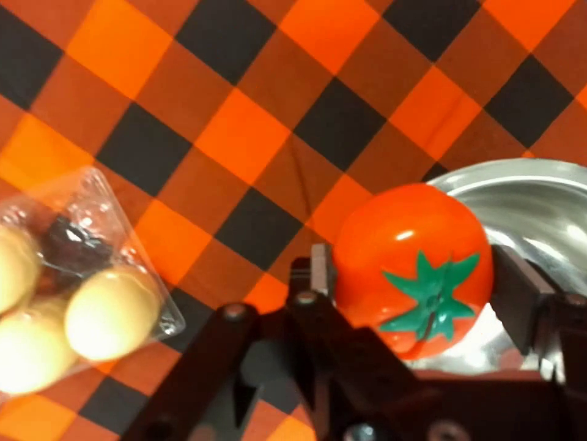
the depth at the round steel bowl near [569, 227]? 24.0 cm
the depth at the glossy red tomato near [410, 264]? 14.1 cm
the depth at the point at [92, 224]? 27.5 cm
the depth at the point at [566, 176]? 19.8 cm
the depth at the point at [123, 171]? 26.8 cm
